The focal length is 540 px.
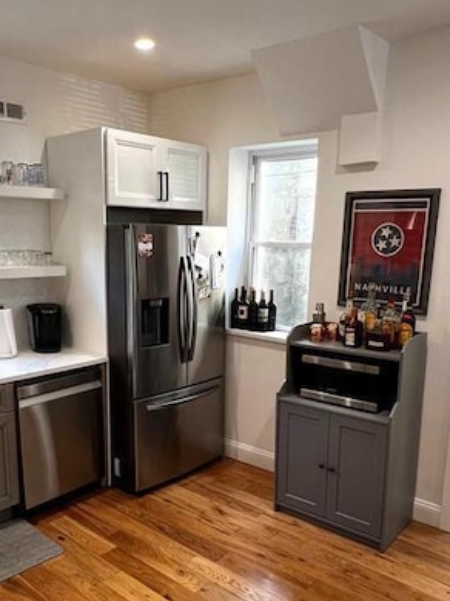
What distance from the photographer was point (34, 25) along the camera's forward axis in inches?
115

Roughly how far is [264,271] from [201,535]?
198 cm

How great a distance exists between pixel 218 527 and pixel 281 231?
210 centimetres

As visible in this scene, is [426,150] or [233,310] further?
[233,310]

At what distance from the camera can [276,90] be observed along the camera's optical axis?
11.3 ft

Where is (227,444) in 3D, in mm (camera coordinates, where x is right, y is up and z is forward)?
(5, -1139, 4119)

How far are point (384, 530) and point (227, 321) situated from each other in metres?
1.80

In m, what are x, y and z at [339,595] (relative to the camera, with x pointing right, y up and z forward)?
(0.54, -1.42, 2.50)

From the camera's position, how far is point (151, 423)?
135 inches

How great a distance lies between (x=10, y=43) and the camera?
321 centimetres

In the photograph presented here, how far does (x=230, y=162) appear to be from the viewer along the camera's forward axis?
396cm

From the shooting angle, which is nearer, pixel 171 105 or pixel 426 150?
pixel 426 150

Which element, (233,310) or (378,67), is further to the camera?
(233,310)

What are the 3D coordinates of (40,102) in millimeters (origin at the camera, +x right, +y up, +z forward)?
(-1249, 1308, 3643)

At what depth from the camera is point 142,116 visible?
14.3ft

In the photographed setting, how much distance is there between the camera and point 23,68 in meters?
3.54

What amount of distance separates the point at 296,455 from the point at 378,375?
26.9 inches

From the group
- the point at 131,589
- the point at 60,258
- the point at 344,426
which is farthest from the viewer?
the point at 60,258

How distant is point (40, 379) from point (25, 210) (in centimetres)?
121

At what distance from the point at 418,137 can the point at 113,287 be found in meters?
1.96

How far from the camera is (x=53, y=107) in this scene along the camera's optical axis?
372 centimetres

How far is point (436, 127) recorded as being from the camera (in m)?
3.09

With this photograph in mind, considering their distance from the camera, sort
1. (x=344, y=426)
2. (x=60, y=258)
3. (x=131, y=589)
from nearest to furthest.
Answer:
1. (x=131, y=589)
2. (x=344, y=426)
3. (x=60, y=258)
